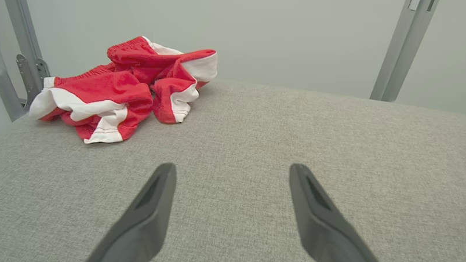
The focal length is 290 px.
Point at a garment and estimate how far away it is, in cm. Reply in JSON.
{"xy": [101, 101], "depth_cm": 28.6}
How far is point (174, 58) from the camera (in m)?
0.347
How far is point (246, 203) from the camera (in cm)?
23.5
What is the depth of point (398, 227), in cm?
23.1
